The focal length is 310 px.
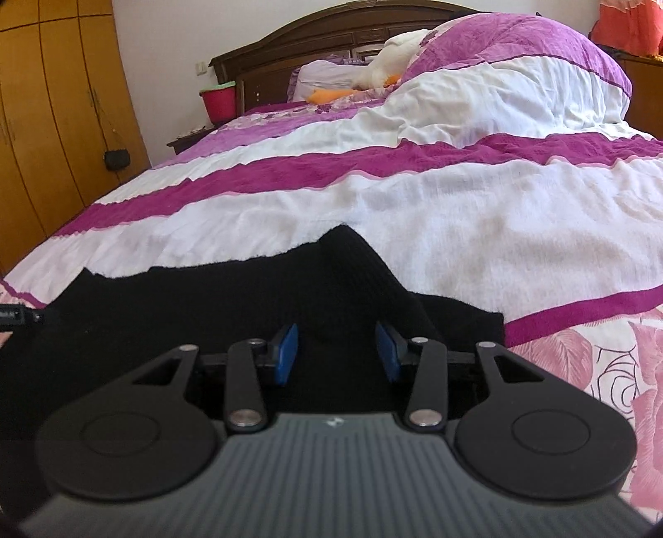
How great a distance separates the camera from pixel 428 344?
92mm

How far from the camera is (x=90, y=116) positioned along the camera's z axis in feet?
5.073

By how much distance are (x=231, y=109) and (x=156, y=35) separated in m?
1.058

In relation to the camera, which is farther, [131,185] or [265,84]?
[265,84]

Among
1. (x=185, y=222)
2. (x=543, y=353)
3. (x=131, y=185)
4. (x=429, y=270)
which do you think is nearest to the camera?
(x=543, y=353)

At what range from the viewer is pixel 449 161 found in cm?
32.0

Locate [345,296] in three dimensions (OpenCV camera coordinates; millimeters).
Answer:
(4, 20, 151)

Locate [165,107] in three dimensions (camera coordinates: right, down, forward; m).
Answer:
(-1.357, -1.179, 1.961)

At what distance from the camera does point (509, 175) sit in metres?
0.231

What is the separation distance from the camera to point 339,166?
37.0 centimetres

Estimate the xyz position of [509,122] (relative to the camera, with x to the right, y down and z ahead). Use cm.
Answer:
(28.7, -22.2, 41.8)

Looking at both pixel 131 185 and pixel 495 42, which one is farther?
pixel 131 185

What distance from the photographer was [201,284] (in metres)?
0.186

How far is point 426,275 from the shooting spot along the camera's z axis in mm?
177

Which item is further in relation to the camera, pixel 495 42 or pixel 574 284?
pixel 495 42

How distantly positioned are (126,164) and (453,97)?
94.12 inches

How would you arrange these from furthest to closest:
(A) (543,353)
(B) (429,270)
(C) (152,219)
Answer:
(C) (152,219) → (B) (429,270) → (A) (543,353)

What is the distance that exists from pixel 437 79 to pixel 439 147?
219 mm

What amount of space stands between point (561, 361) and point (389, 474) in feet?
0.354

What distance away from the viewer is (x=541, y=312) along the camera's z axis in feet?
0.416

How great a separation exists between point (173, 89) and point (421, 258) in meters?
2.485

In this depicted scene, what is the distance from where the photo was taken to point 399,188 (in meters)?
0.253

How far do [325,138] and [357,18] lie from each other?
1.509 meters
